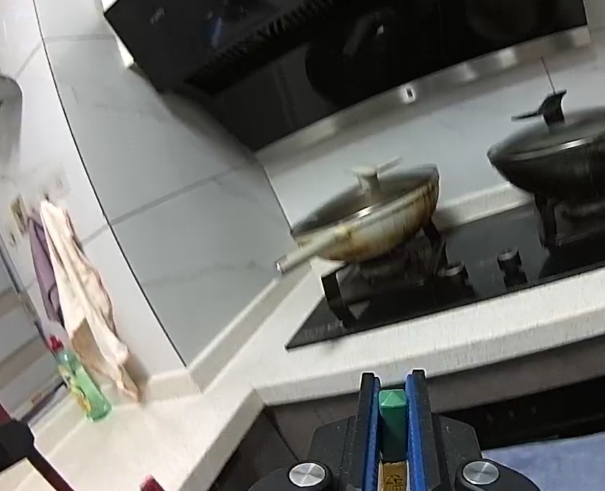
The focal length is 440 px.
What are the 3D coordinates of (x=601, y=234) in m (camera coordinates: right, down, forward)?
(0.492, -0.026, 0.620)

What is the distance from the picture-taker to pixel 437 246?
3.046 feet

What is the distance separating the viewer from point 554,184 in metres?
0.643

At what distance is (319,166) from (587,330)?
0.848 meters

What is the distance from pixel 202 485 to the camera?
0.568m

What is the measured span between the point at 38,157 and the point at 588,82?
4.020ft

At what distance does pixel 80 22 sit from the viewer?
2.584 feet

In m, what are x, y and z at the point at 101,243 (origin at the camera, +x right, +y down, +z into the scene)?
(-0.385, -0.009, 0.787)

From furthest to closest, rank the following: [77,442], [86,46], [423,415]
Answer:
[77,442], [86,46], [423,415]

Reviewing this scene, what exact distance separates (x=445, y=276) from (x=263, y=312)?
1.604ft

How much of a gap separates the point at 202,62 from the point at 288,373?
2.098 feet

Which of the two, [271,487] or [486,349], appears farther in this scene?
[486,349]

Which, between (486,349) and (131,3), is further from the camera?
(131,3)

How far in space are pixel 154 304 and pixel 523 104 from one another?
0.920m

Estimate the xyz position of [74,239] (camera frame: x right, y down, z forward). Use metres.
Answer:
(-0.460, -0.019, 0.808)

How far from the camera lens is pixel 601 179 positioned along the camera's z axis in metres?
0.599

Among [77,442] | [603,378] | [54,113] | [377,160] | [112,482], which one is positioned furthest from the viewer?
[377,160]

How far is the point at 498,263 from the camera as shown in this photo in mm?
661

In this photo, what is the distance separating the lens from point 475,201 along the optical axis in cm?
103.9

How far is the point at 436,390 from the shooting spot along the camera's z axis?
1.996ft

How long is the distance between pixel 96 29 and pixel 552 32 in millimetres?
991

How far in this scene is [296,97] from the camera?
1024mm
